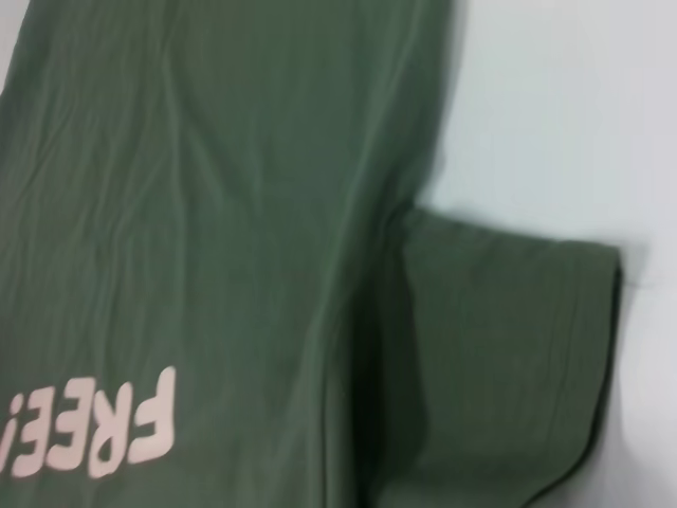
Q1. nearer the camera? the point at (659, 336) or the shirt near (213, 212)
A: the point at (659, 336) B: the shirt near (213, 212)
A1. A

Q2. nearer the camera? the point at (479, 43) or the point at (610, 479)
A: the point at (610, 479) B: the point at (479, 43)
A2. A

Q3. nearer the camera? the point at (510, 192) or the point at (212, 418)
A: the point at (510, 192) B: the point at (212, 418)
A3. A

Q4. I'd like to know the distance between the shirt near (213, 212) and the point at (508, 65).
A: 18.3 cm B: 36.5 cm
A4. A

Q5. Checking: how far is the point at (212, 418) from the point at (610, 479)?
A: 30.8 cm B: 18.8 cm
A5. B

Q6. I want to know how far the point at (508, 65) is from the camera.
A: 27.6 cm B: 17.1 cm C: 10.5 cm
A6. A

